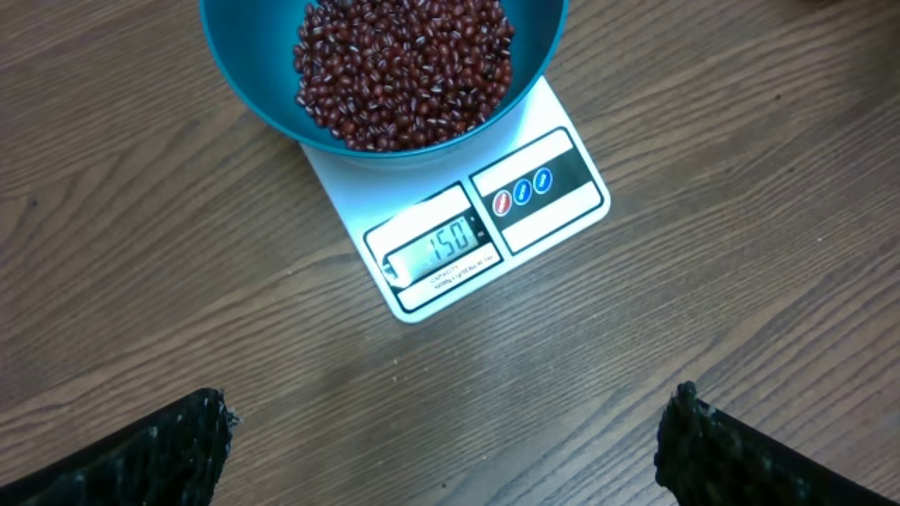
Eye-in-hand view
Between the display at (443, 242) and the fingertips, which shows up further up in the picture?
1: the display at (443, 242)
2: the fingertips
1
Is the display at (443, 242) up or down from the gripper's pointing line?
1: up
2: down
2
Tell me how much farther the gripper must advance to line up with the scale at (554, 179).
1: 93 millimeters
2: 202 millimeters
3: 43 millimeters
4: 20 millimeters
2
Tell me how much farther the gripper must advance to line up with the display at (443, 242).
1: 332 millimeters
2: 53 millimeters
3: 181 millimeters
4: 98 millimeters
3
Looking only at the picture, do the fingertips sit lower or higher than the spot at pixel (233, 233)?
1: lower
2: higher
1
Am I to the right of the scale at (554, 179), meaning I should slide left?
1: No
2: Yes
1
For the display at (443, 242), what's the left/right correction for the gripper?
5 millimeters left
